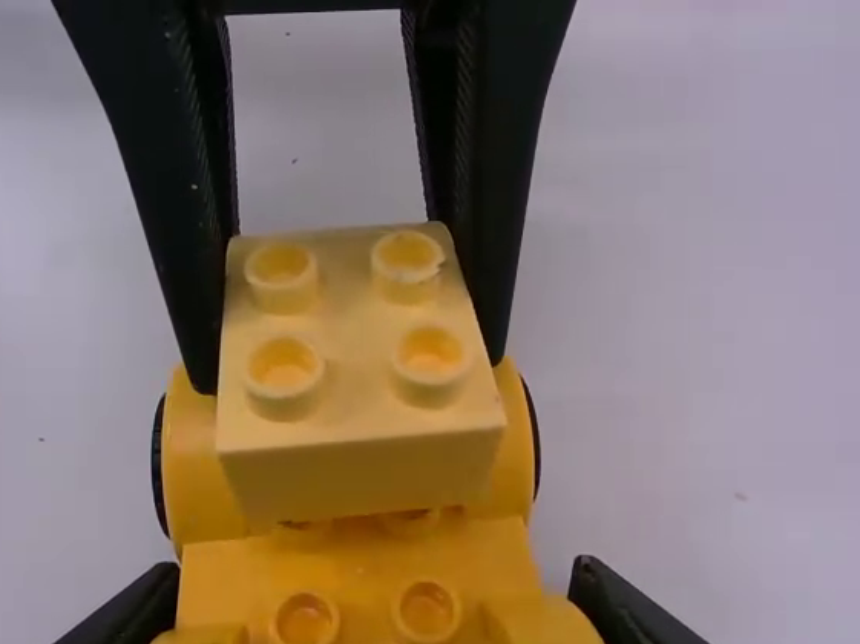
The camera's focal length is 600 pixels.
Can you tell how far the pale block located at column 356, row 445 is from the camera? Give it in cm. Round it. Approximately 7 cm
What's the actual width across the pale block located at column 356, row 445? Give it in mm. Approximately 33 mm
